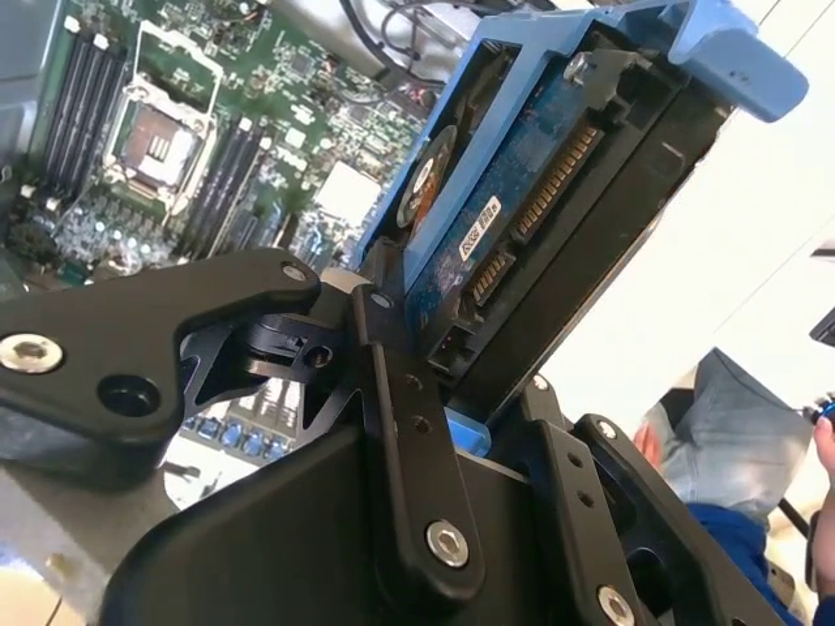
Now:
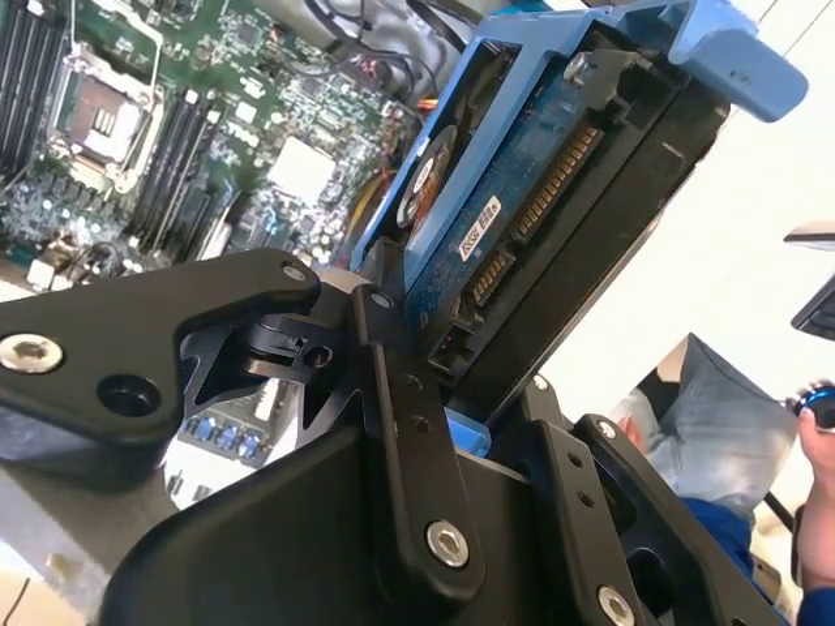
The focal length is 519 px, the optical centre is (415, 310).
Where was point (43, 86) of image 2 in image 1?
[102, 114]
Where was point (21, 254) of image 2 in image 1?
[72, 274]
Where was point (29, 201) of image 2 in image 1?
[82, 223]
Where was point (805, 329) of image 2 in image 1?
[825, 340]
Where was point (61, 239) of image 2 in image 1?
[111, 259]
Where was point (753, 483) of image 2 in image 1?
[768, 489]
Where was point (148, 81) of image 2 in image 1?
[203, 109]
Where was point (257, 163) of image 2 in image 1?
[304, 186]
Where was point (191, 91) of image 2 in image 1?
[245, 119]
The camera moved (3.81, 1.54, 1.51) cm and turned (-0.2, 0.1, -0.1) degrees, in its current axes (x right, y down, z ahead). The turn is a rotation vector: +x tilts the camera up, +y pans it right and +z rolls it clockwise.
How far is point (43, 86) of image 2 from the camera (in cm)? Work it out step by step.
In image 1: (102, 114)
Lens distortion: small
With the camera's turn undone = (102, 114) rotated by (0.2, -0.1, 0.1) degrees = (101, 111)
Parallax in x = 101 - 43 = 58 px
Pixels from centre = 101 - 415 = -314 px
Depth = (focal length × move right - pixels from centre × move ahead) / parallax = (519 × 3.81 - (-314) × 1.51) / 58 = (1977.39 - (-474.14)) / 58 = 2451.53 / 58 = 42.3 cm
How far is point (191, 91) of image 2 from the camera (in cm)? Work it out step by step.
In image 1: (245, 119)
Lens distortion: small
With the camera's turn undone = (245, 119) rotated by (0.2, -0.1, 0.1) degrees = (244, 117)
Parallax in x = 244 - 191 = 53 px
Pixels from centre = 244 - 415 = -171 px
Depth = (focal length × move right - pixels from centre × move ahead) / parallax = (519 × 3.81 - (-171) × 1.51) / 53 = (1977.39 - (-258.21)) / 53 = 2235.6 / 53 = 42.2 cm
